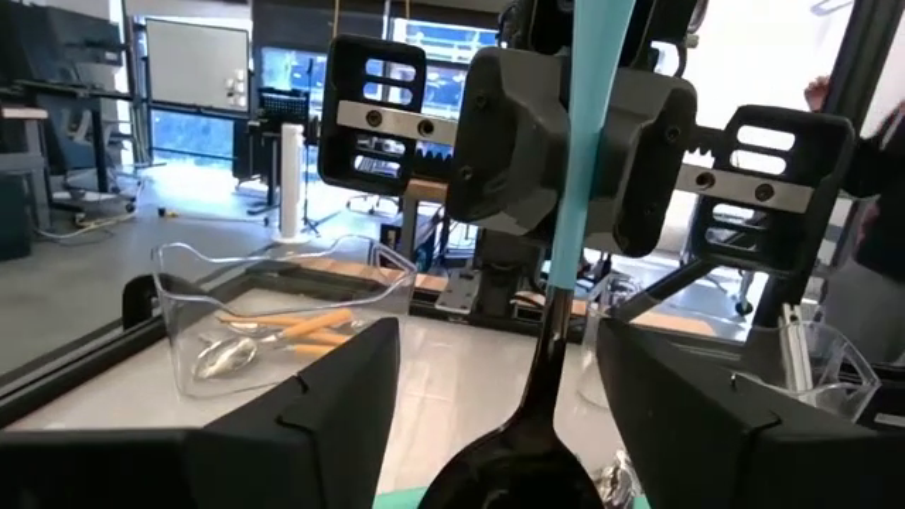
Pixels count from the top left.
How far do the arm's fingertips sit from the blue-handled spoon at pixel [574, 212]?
Close to 1.5 inches.

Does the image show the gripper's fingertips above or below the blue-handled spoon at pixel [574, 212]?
In the image, the gripper's fingertips are below the blue-handled spoon at pixel [574, 212].

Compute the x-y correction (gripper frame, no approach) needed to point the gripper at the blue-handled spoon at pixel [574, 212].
Shift 0.8 inches to the right and 1.0 inches up.

